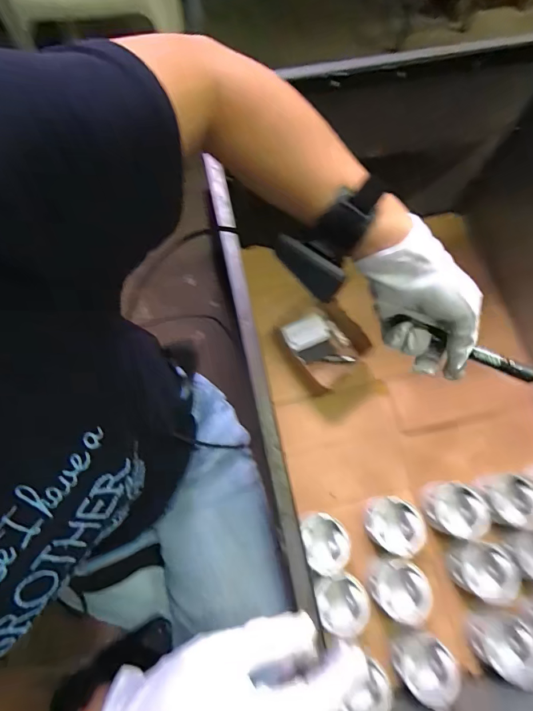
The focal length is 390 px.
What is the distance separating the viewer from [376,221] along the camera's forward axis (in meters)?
0.300

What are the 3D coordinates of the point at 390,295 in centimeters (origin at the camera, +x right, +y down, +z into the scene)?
(10.5, -5.1, 33.1)

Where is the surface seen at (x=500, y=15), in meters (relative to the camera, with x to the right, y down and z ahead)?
(0.992, -1.444, 1.650)

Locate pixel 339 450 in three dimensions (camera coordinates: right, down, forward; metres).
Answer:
(0.169, 0.220, 0.903)

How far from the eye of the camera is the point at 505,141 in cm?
90.6

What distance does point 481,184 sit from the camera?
100.8cm

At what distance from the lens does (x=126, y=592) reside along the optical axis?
1.554 feet

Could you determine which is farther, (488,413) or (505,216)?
(505,216)

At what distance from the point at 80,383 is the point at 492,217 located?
1.110 metres

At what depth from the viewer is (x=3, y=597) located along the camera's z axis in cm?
24.6

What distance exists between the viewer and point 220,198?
55.2cm

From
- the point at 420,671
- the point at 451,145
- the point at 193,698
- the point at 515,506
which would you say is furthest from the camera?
the point at 451,145

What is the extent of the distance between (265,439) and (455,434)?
25.31 inches

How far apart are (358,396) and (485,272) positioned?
0.559 metres

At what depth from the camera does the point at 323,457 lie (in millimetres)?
894

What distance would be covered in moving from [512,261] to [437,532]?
2.440 ft

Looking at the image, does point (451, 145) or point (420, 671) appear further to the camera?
point (451, 145)

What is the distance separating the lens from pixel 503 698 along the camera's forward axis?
0.678 metres

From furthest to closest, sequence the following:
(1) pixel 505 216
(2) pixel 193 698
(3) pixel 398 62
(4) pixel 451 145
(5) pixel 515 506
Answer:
(1) pixel 505 216 → (4) pixel 451 145 → (5) pixel 515 506 → (3) pixel 398 62 → (2) pixel 193 698

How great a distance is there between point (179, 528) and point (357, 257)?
37.8cm

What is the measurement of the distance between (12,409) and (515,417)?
3.316 feet

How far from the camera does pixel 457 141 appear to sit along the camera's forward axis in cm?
90.6

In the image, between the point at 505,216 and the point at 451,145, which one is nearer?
the point at 451,145
